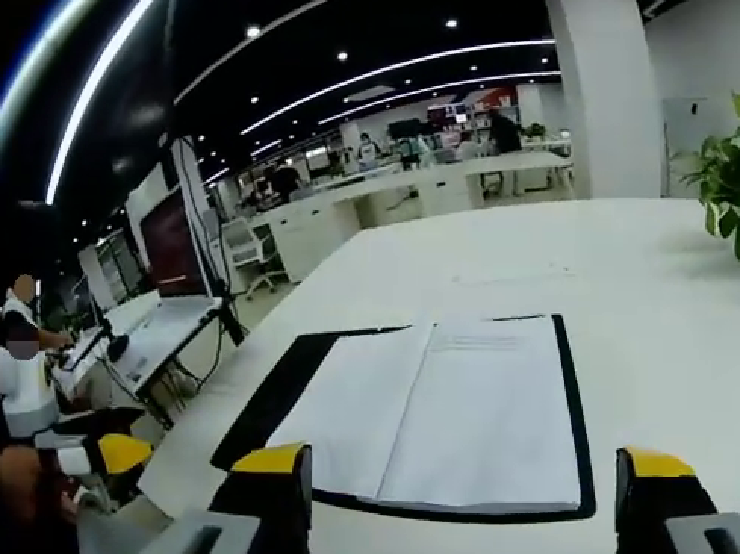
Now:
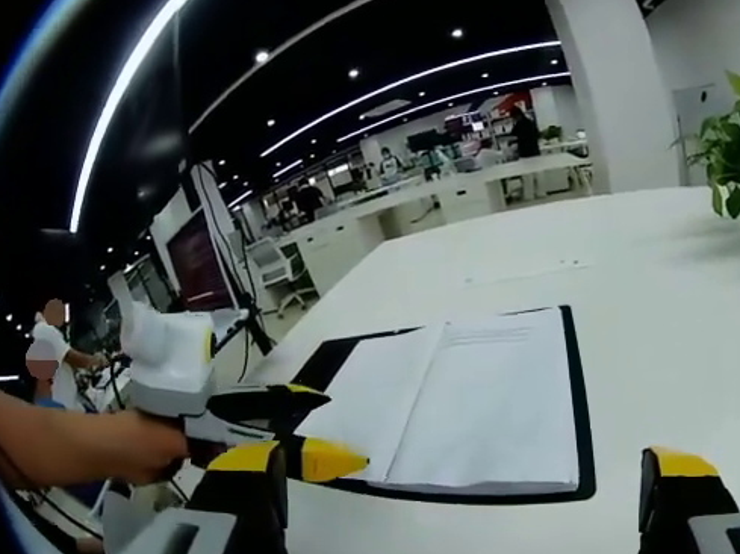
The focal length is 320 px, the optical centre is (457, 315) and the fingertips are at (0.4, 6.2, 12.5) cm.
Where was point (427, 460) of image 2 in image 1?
[422, 476]
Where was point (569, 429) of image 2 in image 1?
[568, 445]
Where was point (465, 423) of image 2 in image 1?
[460, 436]
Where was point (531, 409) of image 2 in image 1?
[529, 424]
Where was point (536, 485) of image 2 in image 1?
[538, 504]
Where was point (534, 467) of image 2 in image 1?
[535, 485]
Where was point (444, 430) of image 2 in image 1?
[438, 444]
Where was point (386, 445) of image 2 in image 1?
[376, 458]
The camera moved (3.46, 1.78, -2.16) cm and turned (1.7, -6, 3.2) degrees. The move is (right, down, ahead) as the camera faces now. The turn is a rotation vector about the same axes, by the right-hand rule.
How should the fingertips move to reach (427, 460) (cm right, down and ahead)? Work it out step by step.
Match in image 1: (422, 476)
Lens distortion: large, but it mostly cancels out here
With the camera's turn undone = (422, 476) rotated by (-1.7, 6, -3.2) degrees = (465, 488)
Parallax in x = 465 − 427 = 38 px
Pixels from centre = 465 − 457 = 8 px
Depth = (focal length × move right − pixels from centre × move ahead) / parallax = (320 × 3.46 − 8 × (-2.16)) / 38 = (1107.2 − (-17.28)) / 38 = 1124.48 / 38 = 29.6 cm
Right of the camera ≈ -3.0 cm
Down from the camera ≈ 14.6 cm
From the fingertips = (right, down, depth) − fingertips = (-3.0, 14.6, 29.6) − (0.4, 6.2, 12.5) = (-3.4, 8.4, 17.1) cm
If I closed now, would that point be between the fingertips? no
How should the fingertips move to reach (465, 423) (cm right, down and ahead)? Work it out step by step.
Match in image 1: (460, 436)
Lens distortion: small
With the camera's turn undone = (460, 436) rotated by (-1.7, 6, -3.2) degrees = (501, 447)
Parallax in x = 501 − 465 = 36 px
Pixels from centre = 501 − 457 = 44 px
Depth = (focal length × move right − pixels from centre × move ahead) / parallax = (320 × 3.46 − 44 × (-2.16)) / 36 = (1107.2 − (-95.04)) / 36 = 1202.24 / 36 = 33.4 cm
Right of the camera ≈ 0.8 cm
Down from the camera ≈ 11.7 cm
From the fingertips = (right, down, depth) − fingertips = (0.8, 11.7, 33.4) − (0.4, 6.2, 12.5) = (0.4, 5.5, 20.9) cm
If I closed now, would that point be between the fingertips? no
